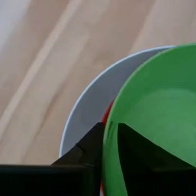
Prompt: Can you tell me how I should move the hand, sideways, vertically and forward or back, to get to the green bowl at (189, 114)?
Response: right by 0.056 metres / up by 0.004 metres / forward by 0.014 metres

